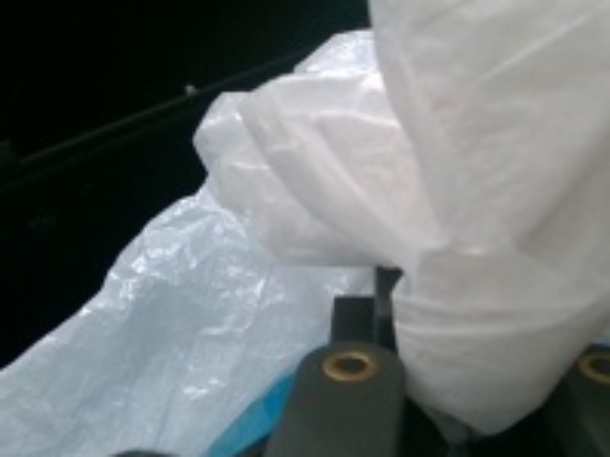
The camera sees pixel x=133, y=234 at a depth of 1176 mm.
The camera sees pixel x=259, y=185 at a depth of 122 mm.
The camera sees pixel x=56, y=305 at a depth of 1143 mm.
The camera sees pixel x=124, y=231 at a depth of 1166 mm.
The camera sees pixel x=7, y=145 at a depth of 1017 mm.
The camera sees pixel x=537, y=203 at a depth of 71 mm.
